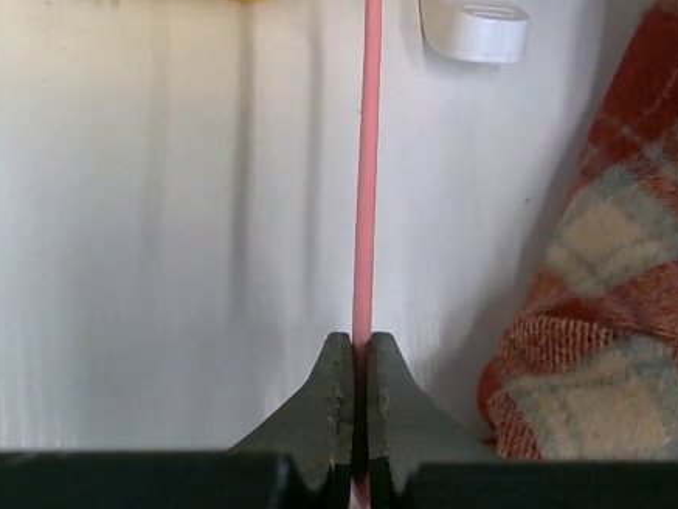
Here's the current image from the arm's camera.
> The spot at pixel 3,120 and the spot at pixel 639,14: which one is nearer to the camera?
the spot at pixel 3,120
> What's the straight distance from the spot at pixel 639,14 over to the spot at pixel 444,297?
~5.8 in
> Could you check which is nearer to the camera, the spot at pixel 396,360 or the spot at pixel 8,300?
the spot at pixel 396,360
